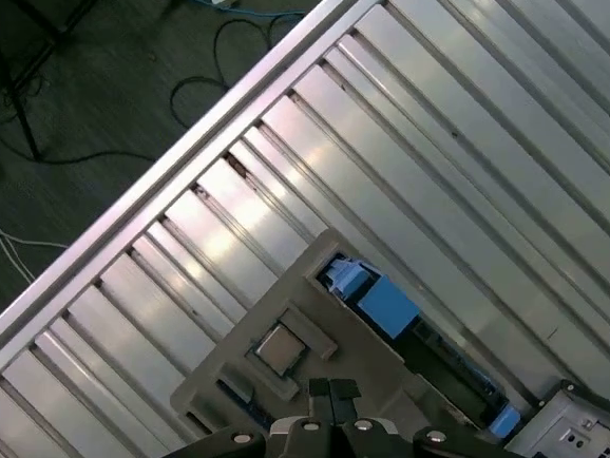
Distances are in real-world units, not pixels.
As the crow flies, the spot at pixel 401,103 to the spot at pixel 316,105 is 77 millimeters.
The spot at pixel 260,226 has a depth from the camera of 372 millimeters.
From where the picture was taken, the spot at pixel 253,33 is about 1235 millimeters away.
